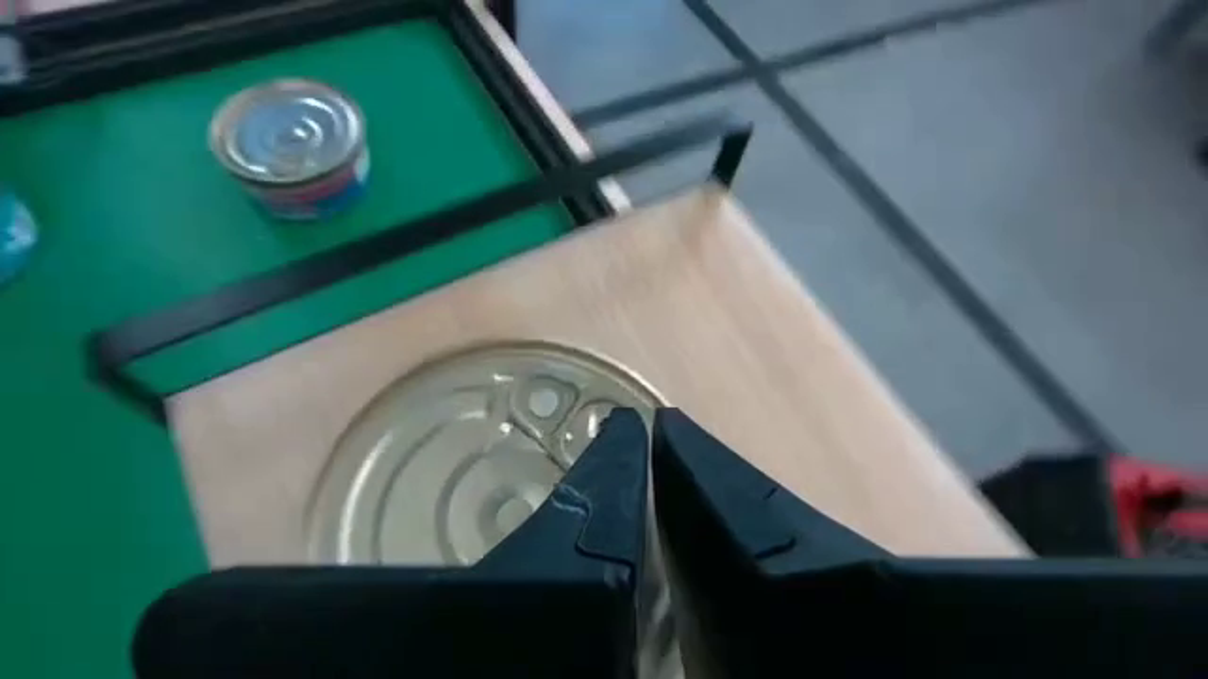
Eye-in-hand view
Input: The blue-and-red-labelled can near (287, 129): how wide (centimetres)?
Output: About 9.2 cm.
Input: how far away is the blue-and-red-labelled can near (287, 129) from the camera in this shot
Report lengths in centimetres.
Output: About 36.7 cm.
